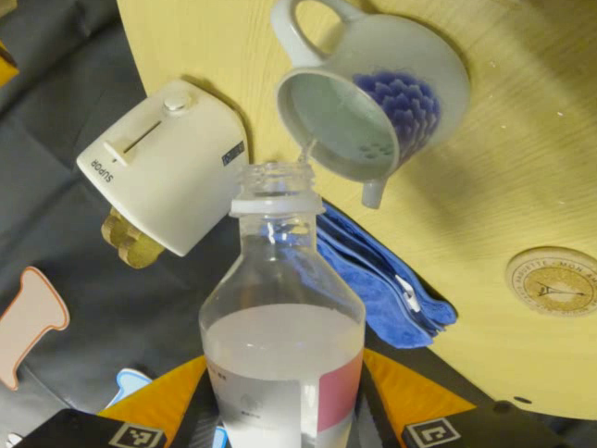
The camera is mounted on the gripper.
Operator: Looking at this photo, is the point at <190, 404> or the point at <447, 209> farther from where the picture was taken?
Robot: point at <447, 209>
Operator: Looking at this photo, is the point at <326, 136> or the point at <205, 143> farther from where the picture was taken?
Robot: point at <205, 143>
Operator: Looking at this photo, is the point at <388, 438> or the point at <488, 106> farther from where the picture was taken?
Robot: point at <488, 106>
Operator: Where along the depth axis is the point at <469, 63>, counting from the camera, in cm?
Robot: 10.9
